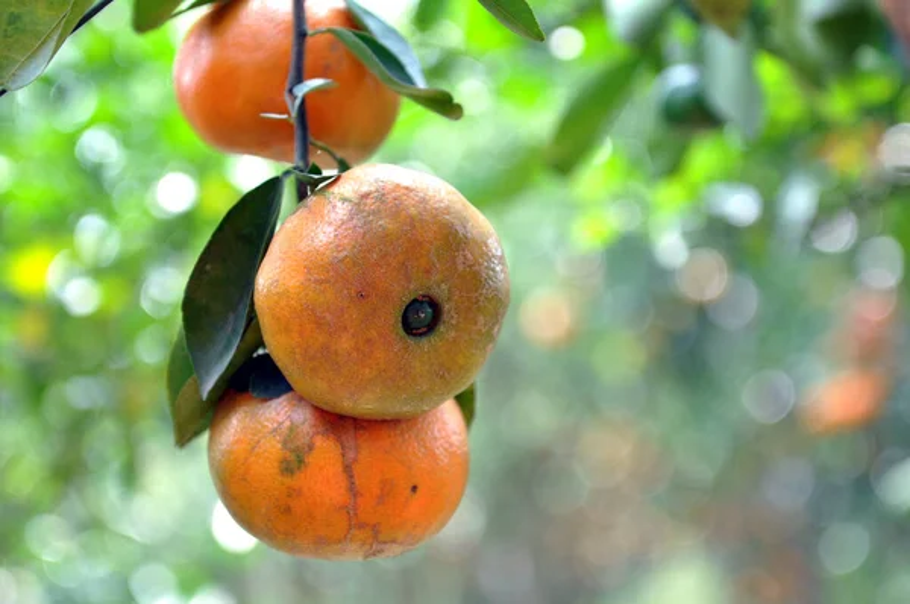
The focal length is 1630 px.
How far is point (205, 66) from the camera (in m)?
0.462
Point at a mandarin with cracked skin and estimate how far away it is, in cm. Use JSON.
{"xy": [335, 477], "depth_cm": 40.6}
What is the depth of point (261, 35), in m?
0.456
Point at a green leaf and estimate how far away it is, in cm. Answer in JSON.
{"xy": [228, 281], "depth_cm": 42.1}
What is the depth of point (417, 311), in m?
0.381
